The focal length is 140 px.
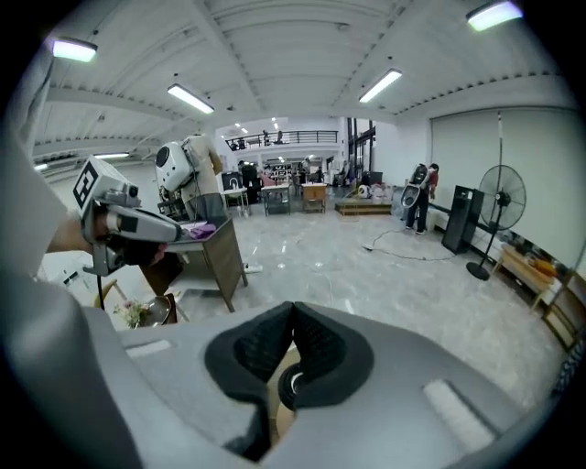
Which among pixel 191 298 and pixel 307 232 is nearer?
pixel 191 298

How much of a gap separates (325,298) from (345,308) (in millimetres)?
210

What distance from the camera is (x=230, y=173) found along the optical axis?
139.44 inches

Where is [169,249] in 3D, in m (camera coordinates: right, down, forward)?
(-0.817, 0.106, 0.713)

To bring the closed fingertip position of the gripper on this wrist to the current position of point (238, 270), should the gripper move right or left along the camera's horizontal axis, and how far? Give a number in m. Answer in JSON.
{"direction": "left", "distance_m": 0.523}

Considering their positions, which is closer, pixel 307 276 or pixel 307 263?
pixel 307 276

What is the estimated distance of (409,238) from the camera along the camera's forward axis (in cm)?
209.9

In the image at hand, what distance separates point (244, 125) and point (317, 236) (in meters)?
7.455

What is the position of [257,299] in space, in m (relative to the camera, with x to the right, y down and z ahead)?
(-0.361, 0.642, 1.241)

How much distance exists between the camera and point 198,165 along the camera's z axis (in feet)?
3.226

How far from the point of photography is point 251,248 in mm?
2152

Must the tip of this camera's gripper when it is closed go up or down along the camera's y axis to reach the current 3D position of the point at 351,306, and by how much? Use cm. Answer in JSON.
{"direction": "down", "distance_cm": 59.6}

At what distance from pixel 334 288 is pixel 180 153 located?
6.173 feet

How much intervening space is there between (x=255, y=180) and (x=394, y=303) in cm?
441.7

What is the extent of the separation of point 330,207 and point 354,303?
11.544 ft

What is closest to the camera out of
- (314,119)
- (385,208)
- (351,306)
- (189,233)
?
(189,233)

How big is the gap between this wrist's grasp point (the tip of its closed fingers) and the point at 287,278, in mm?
1473

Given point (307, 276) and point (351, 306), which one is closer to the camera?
point (351, 306)

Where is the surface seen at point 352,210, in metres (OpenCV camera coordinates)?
(1.544, -0.624, 3.512)

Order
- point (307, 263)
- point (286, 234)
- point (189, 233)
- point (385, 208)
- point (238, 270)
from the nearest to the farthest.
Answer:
point (189, 233) → point (238, 270) → point (307, 263) → point (286, 234) → point (385, 208)

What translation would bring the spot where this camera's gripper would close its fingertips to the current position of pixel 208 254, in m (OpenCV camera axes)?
(-0.516, 0.073, 0.640)

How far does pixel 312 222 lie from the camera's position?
314.0 centimetres

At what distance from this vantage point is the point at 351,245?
2084 mm

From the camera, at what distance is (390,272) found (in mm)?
1406

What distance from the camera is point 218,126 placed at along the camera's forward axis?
3038 mm

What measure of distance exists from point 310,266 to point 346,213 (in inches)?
93.24

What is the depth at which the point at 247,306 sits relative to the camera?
1162 millimetres
